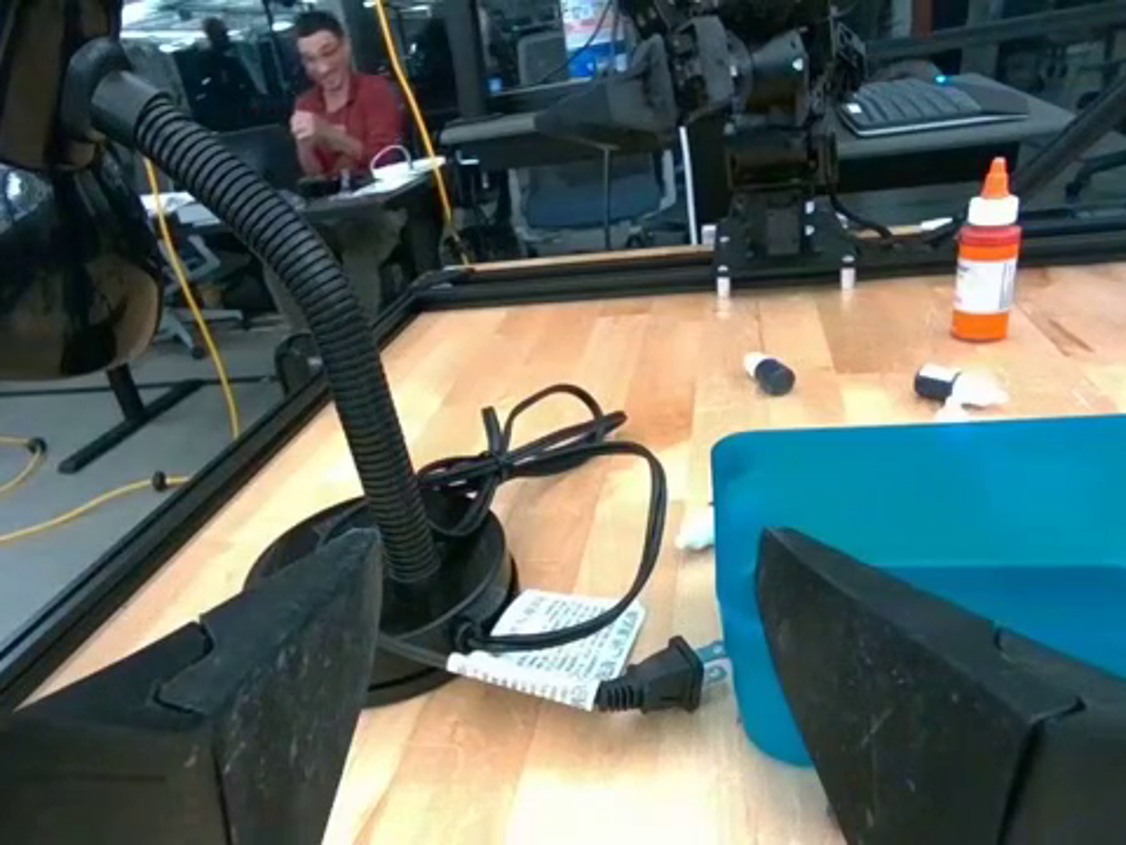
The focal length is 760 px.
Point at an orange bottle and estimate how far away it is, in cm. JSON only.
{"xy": [991, 249], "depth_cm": 50.3}
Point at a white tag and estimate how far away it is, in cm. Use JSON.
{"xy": [559, 646], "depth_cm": 29.8}
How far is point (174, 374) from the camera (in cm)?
356.0
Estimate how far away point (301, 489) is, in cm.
49.7
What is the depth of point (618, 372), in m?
0.584
